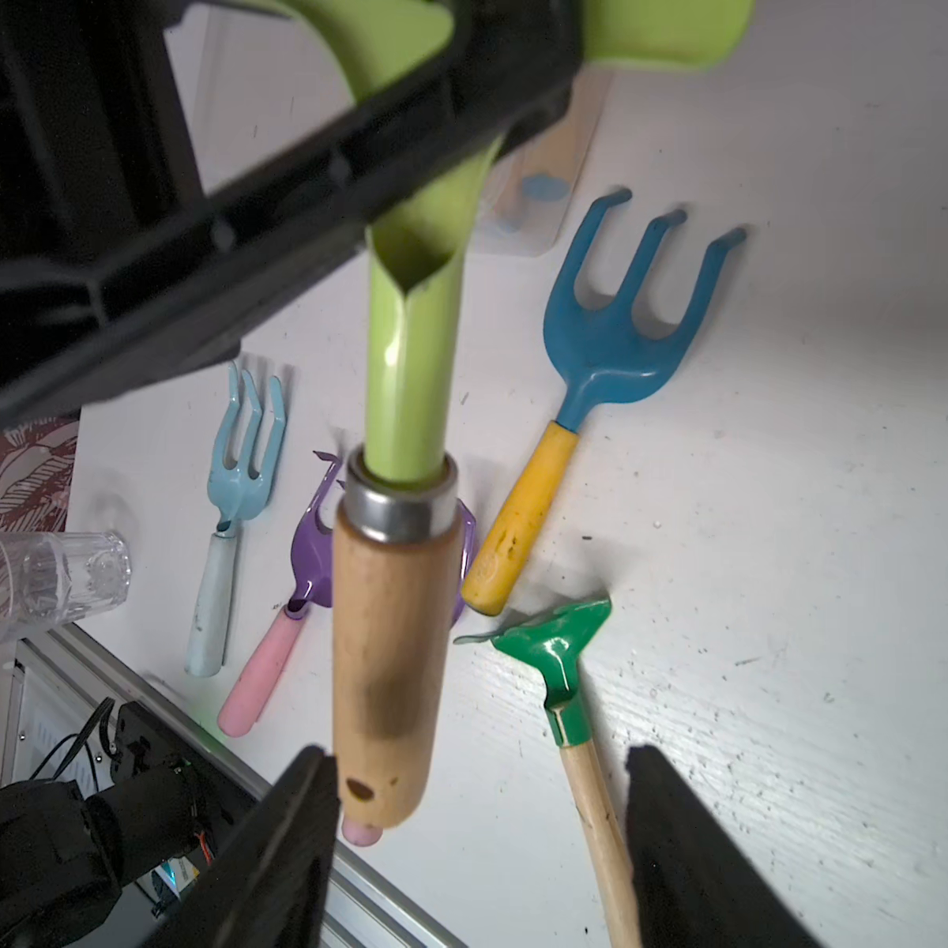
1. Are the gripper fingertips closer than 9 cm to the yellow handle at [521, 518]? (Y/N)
N
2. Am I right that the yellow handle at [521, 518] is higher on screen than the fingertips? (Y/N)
Y
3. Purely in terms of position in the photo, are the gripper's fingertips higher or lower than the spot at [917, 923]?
higher
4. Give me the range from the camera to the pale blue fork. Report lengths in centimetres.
39.4 cm
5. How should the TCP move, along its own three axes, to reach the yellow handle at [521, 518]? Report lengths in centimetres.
2.5 cm to the right / 5.3 cm down / 17.0 cm forward
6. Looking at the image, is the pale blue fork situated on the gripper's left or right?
left
